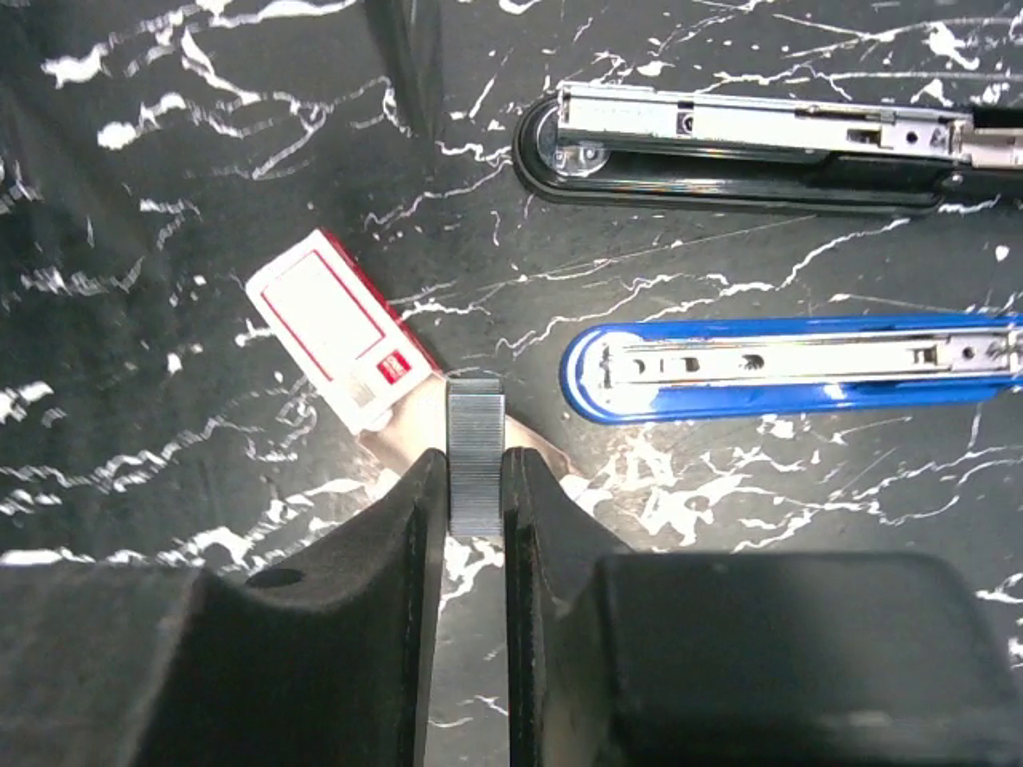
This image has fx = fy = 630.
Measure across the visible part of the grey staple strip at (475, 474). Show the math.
True size ≈ 3.7 cm
Endpoints: (475, 381), (475, 534)
Size in the image = 534 − 381 = 153 px
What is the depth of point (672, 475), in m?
0.232
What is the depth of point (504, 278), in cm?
24.0
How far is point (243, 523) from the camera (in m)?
0.241
